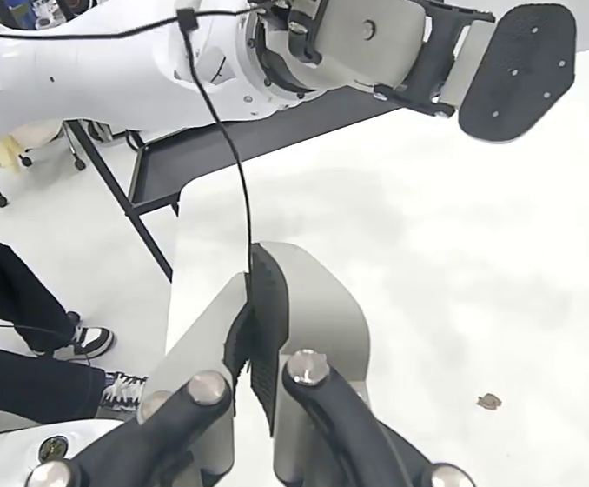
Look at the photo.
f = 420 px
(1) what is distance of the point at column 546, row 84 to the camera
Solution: 0.190 m
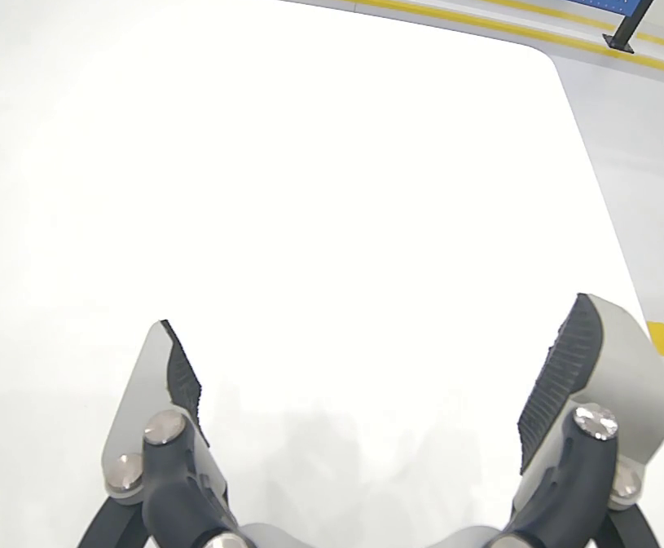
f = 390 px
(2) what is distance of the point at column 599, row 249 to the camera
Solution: 0.246 m
